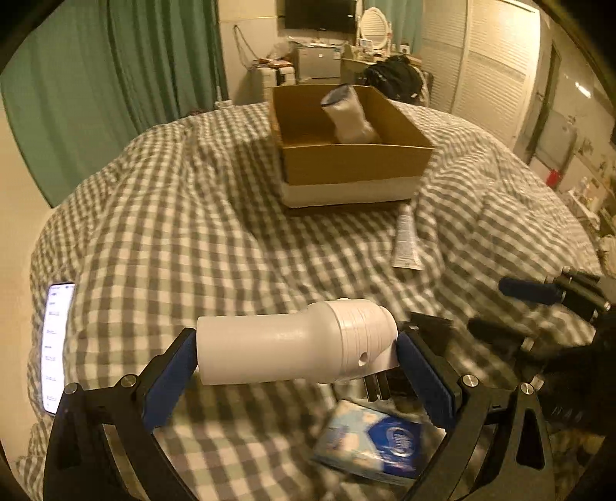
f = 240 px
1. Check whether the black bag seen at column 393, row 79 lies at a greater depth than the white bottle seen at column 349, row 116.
Yes
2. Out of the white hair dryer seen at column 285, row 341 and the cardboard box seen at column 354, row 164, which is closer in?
The white hair dryer
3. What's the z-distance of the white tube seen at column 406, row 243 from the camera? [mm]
Around 264 millimetres
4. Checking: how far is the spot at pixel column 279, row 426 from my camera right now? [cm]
Around 13.0 centimetres
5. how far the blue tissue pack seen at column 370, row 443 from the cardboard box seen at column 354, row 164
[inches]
Around 10.1 inches
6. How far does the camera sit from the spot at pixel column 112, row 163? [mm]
Around 349 millimetres
